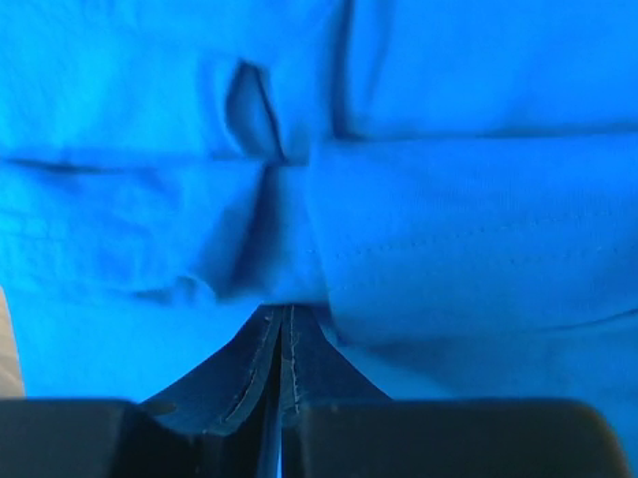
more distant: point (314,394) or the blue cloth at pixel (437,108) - the blue cloth at pixel (437,108)
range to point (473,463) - 1.3 inches
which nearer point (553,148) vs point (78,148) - point (553,148)
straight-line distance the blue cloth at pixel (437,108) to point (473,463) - 4.1 inches
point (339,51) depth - 4.8 inches
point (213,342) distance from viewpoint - 6.6 inches
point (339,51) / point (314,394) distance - 3.1 inches
